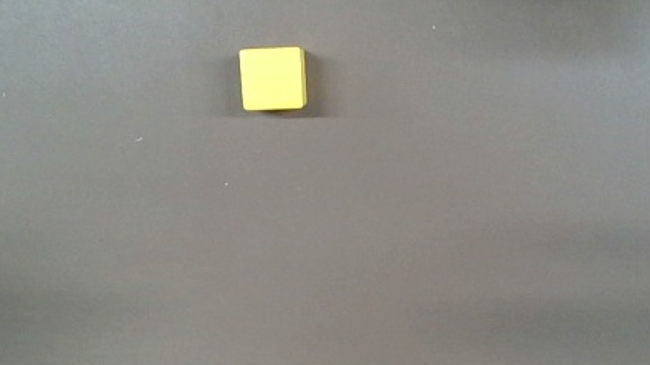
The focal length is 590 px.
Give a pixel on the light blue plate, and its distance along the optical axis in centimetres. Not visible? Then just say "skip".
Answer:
skip
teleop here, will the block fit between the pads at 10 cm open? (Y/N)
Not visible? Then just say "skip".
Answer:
Y
